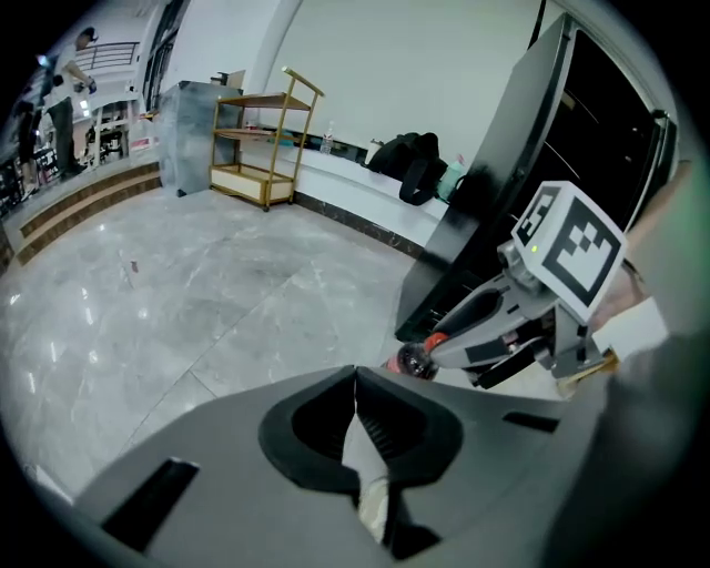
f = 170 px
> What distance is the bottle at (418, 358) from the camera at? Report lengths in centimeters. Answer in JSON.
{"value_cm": 19.3}
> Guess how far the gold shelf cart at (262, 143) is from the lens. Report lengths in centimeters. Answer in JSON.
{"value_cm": 99.1}
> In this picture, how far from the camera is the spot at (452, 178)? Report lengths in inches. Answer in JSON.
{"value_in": 30.3}
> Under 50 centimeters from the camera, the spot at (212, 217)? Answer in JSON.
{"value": false}
